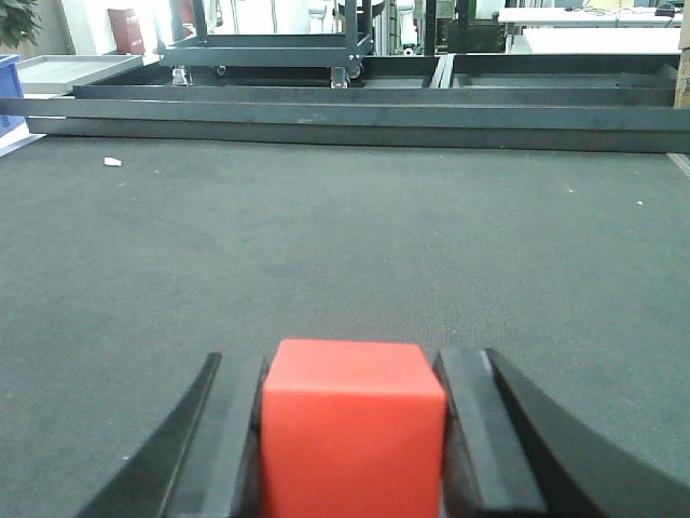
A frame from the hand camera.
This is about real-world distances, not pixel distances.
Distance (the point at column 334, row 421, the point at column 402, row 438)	1.2 cm
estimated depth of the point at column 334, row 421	9.2 cm
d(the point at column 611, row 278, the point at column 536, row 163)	35.8 cm
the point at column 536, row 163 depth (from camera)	92.2 cm
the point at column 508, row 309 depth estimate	57.4 cm
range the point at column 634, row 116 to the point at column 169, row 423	100.2 cm
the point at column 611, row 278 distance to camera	61.2 cm
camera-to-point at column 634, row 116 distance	91.2 cm
